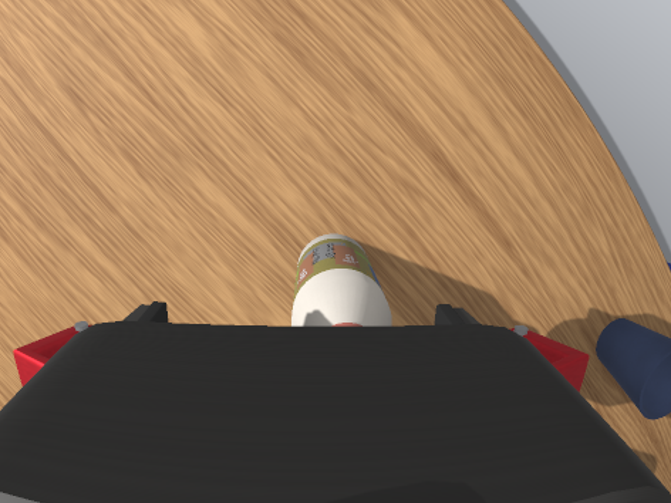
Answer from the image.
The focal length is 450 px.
What is the true 3D distance from the surface at (87, 212) to the surface at (131, 171)?
Answer: 0.051 m.
Measure the cup at (639, 360) to the surface at (449, 253), straight line.
Answer: 0.180 m.
I'd like the distance from the camera to the bottle at (337, 286).
Answer: 0.218 m.
From this vantage point, how far off is the surface at (131, 171)?
Answer: 0.300 m.
Tell me how far into the scene the cup at (639, 360) sits, measured from the camera.
Answer: 0.290 m.
How far back from the lens is the surface at (269, 23)?
Answer: 0.280 m.
